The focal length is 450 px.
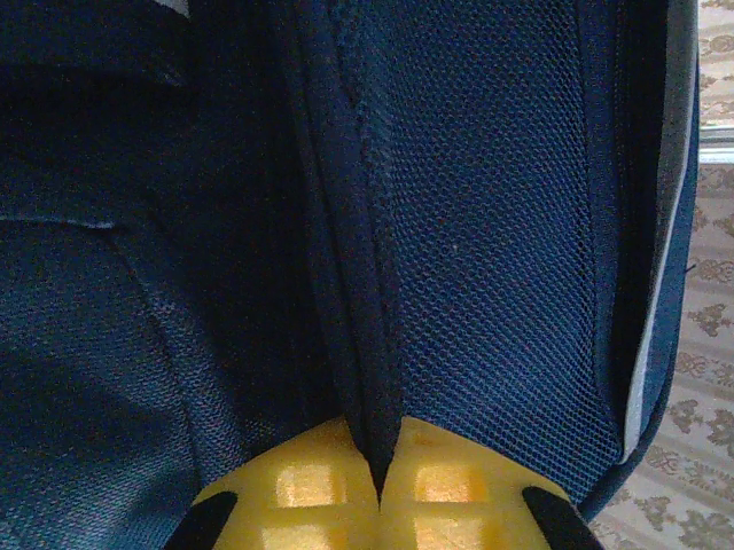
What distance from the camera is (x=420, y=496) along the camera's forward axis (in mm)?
62

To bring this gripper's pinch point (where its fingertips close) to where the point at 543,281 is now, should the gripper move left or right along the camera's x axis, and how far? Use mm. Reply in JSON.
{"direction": "right", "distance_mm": 43}

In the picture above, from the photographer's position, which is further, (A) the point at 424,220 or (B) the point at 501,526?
(A) the point at 424,220

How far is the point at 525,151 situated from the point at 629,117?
3.9 cm

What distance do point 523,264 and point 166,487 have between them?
4.29 inches

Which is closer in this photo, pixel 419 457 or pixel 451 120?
pixel 419 457

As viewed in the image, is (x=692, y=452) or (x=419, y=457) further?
(x=692, y=452)

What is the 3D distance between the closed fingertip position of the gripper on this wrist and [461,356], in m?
0.029

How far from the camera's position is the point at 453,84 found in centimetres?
10.1

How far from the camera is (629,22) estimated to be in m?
0.117

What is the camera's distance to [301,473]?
2.78 inches

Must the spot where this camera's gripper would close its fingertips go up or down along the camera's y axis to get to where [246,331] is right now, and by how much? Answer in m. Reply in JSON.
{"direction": "up", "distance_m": 0.020}

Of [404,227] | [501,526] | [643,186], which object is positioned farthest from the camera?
[643,186]

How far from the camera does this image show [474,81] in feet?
0.339

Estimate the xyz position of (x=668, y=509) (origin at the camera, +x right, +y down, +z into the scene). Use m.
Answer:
(0.412, 0.324, 0.613)

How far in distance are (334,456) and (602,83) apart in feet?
0.379

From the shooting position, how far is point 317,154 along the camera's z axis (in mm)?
74

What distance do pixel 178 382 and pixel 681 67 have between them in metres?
0.155

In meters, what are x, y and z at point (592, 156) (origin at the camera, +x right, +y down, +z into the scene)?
(0.060, -0.032, 0.121)

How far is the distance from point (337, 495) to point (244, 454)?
6.0 centimetres

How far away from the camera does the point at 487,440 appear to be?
0.374 feet

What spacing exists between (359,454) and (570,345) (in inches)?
3.00

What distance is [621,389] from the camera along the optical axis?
5.44 inches

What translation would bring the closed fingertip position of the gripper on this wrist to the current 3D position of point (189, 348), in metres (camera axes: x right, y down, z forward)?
(-0.048, -0.016, 0.019)

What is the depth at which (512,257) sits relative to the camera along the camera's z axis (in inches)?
4.37

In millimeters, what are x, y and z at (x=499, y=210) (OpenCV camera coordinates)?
(31, -16, 109)

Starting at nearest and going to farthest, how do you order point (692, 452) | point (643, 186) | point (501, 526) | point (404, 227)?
point (501, 526), point (404, 227), point (643, 186), point (692, 452)
